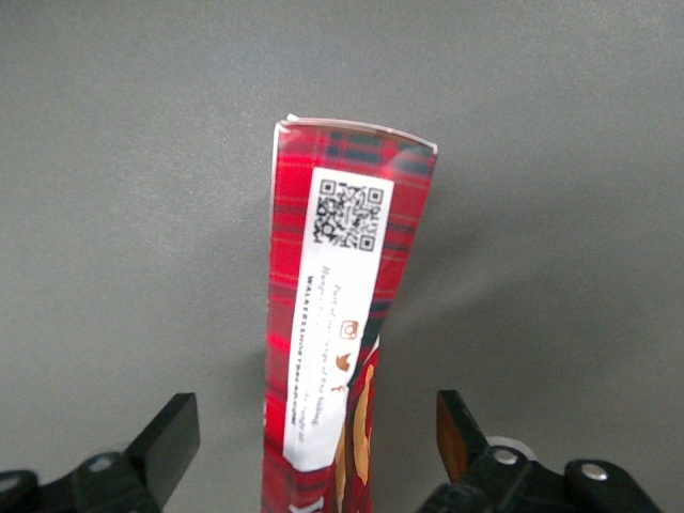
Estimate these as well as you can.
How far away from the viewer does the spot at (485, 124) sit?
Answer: It's 19.4 centimeters away.
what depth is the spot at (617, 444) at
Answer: I'd say 22.0 centimeters.
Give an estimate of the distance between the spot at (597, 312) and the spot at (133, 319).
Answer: roughly 23.5 centimeters
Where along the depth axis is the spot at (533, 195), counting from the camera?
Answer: Roughly 19.9 centimeters from the viewpoint.
